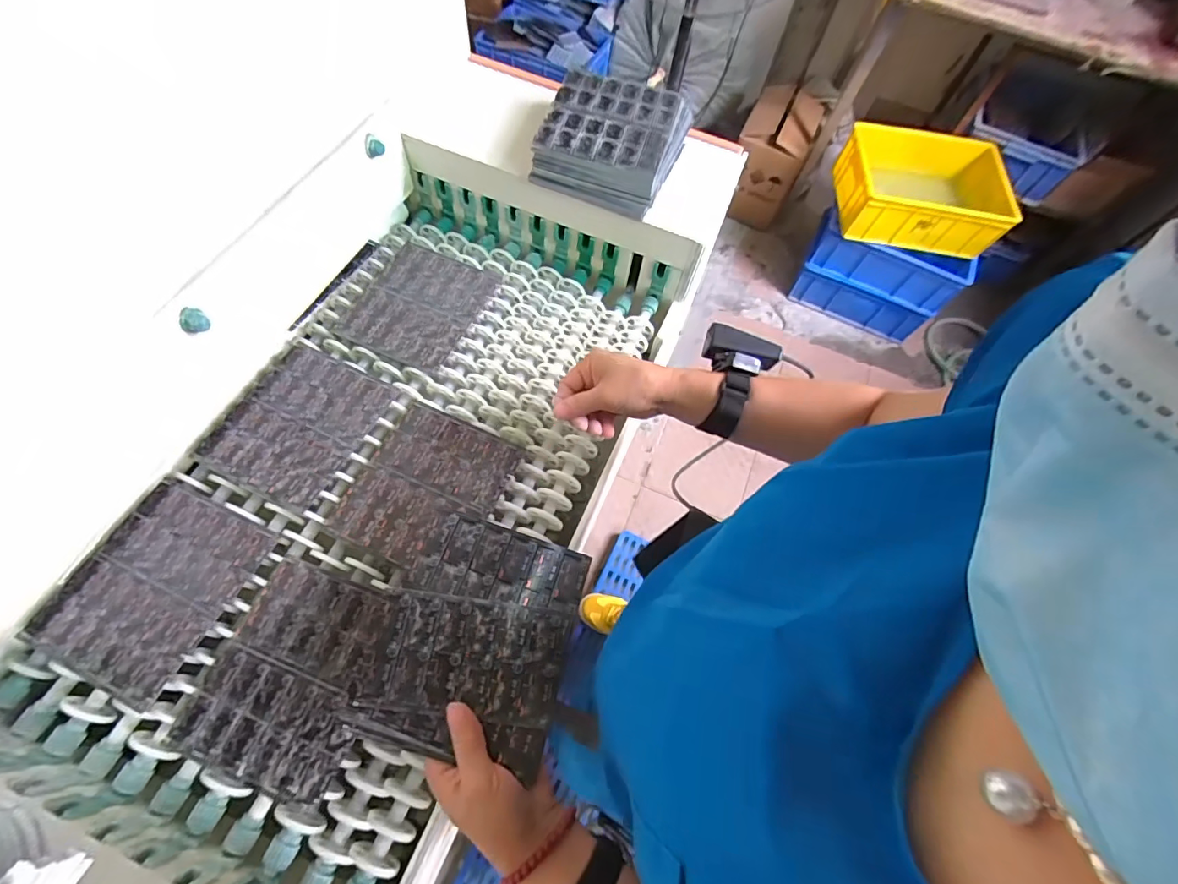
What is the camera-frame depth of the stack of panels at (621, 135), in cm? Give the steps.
Edges: (547, 113), (676, 160)
True span parallel to the image plane ≈ 17.7 cm
Span in the image = √((676 - 547)² + (160 - 113)²) = 137 px
Focal length ≈ 500 px
Depth = focal length × true span / span in the image = 500 × 17.7 / 137 = 64.6 cm
